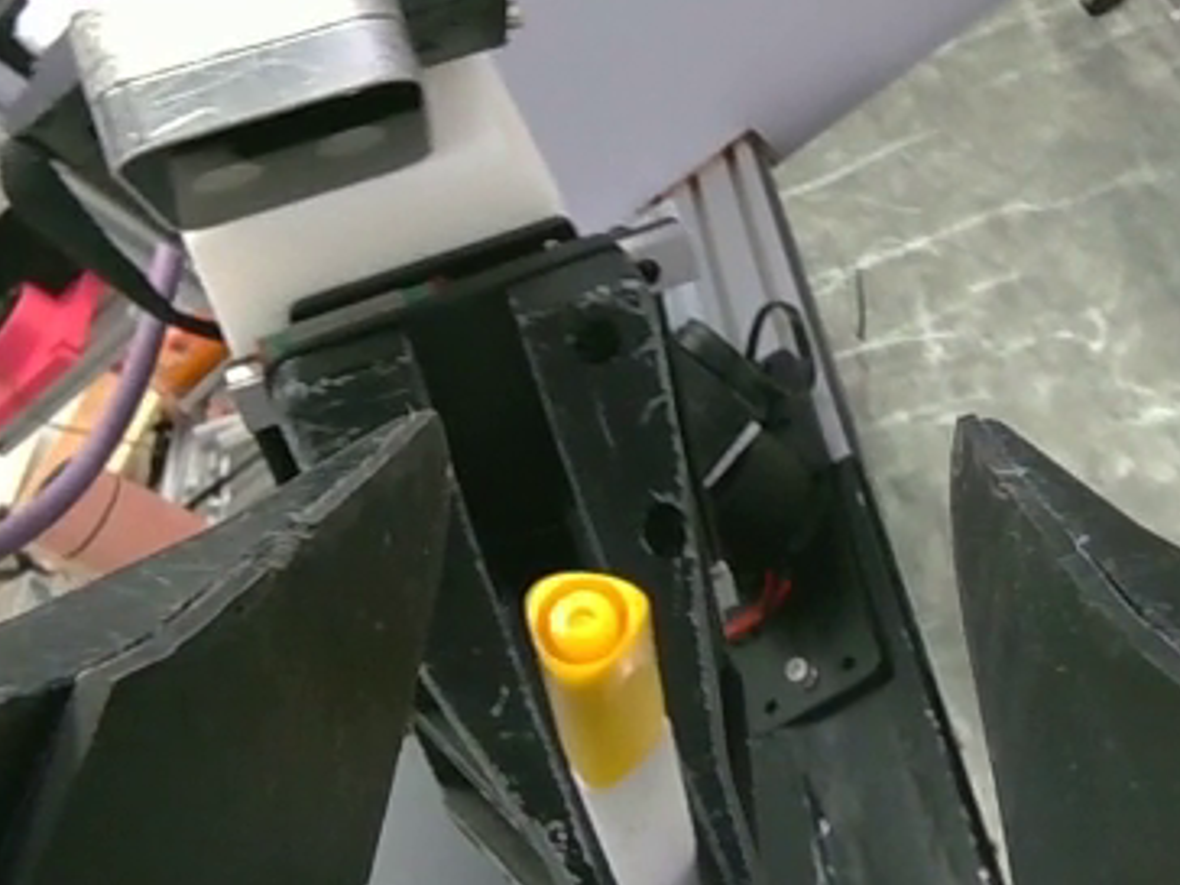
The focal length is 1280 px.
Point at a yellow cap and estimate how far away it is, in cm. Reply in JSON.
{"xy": [588, 620], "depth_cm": 12.7}
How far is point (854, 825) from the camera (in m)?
0.486
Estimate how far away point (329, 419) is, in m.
0.189
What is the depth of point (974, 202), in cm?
65.4
